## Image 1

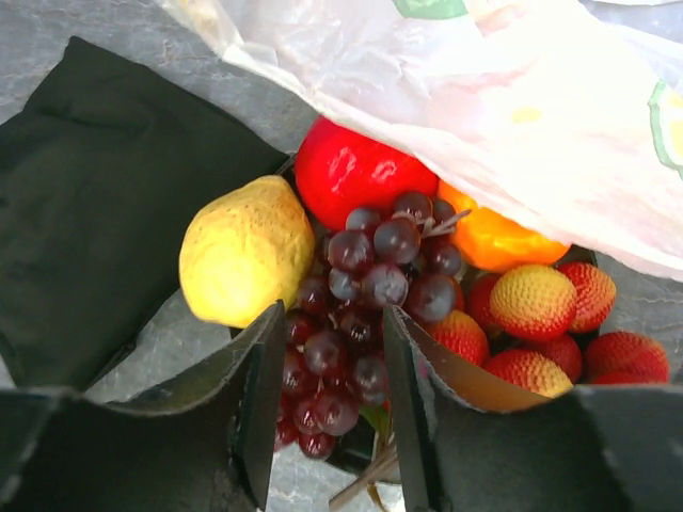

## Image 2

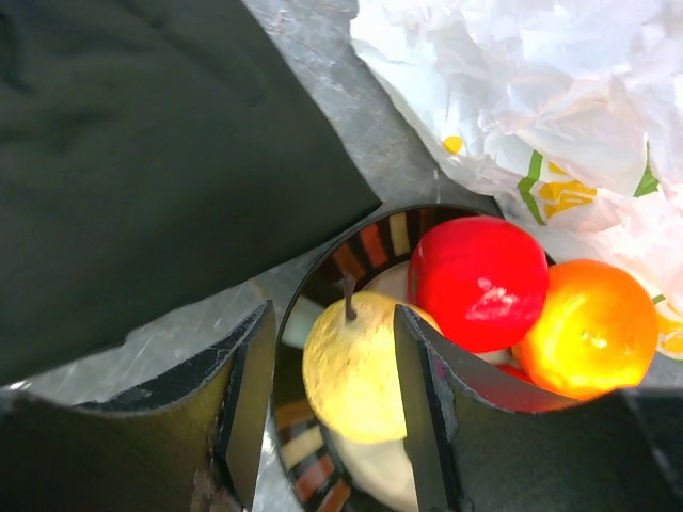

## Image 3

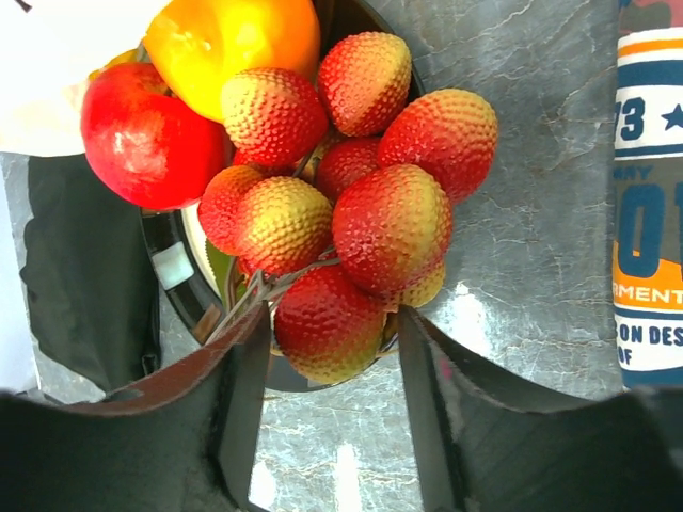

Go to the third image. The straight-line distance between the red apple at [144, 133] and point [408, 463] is 22.2 centimeters.
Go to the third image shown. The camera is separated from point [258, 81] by 14.3 centimeters.
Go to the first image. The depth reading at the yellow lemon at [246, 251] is 20.0 centimeters.
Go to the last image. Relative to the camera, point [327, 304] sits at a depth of 13.3 centimeters.
